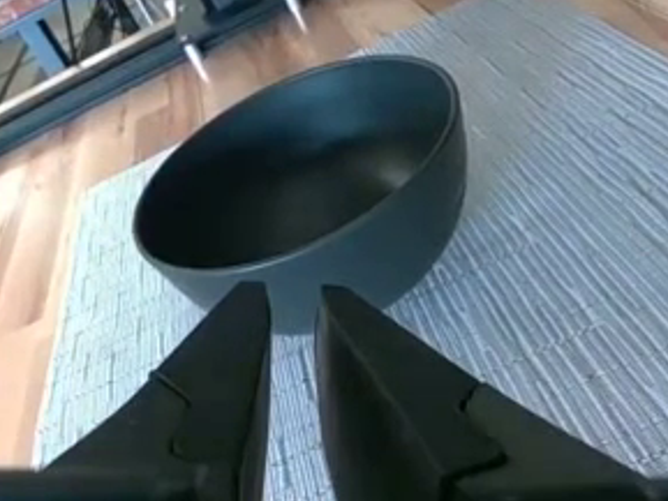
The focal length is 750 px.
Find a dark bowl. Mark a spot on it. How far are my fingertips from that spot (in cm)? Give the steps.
Where the fingertips would meet: pixel (304, 324), depth ≈ 11.0 cm
Dark bowl: pixel (303, 199), depth ≈ 38.4 cm
Ahead = object depth − fingertip depth = 38.4 − 11.0 = 27.4 cm
Right of the fingertips ≈ 2.5 cm
Down from the fingertips ≈ -1.6 cm
Straight-line distance = √(ahead² + right² + down²) = √(27.4² + 2.5² + (-1.6)²) = 27.6 cm
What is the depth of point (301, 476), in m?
0.28
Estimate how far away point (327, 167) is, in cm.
39.2
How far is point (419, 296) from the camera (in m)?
0.33
